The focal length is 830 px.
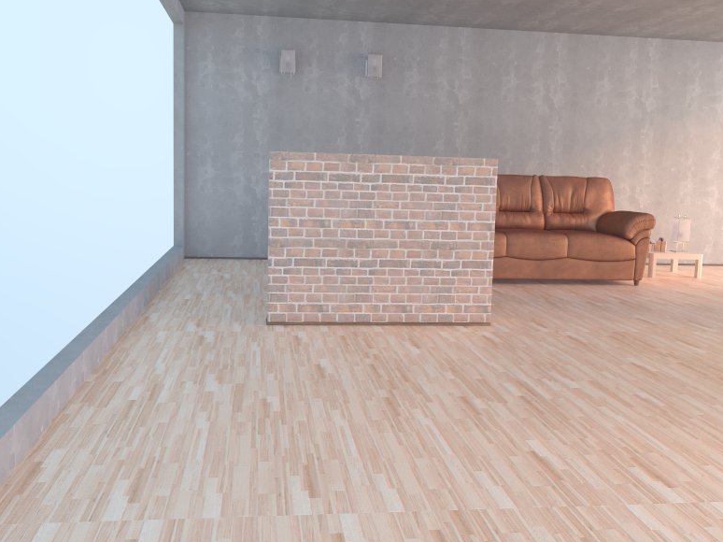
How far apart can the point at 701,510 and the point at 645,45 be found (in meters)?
7.52

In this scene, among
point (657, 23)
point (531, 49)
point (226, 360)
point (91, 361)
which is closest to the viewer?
point (91, 361)

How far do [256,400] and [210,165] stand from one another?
5426 millimetres

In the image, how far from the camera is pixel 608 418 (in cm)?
332

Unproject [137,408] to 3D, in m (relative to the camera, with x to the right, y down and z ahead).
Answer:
(-0.88, 0.54, 3.30)

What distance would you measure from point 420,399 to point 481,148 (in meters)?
5.72

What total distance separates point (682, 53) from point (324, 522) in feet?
26.9

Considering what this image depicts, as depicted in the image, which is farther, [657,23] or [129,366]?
[657,23]

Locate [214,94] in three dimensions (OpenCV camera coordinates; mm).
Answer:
(-1488, -1782, 8436)

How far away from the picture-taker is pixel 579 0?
7.13m

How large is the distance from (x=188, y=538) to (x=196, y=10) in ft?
23.0

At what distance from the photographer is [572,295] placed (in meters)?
6.68

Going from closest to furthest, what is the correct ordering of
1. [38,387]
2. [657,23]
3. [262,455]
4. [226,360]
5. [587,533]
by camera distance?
1. [587,533]
2. [262,455]
3. [38,387]
4. [226,360]
5. [657,23]

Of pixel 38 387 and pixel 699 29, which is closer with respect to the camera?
pixel 38 387

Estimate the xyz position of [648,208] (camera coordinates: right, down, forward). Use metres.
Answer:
(3.20, -0.69, 9.15)

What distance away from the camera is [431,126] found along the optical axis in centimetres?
874

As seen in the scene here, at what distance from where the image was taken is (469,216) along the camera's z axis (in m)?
5.17

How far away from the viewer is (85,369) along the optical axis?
3.70 m

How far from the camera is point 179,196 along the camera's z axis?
8.43 metres

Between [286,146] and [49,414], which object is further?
[286,146]

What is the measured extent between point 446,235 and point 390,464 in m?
2.62

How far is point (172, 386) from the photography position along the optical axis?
3.64 metres

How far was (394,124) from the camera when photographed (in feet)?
28.5
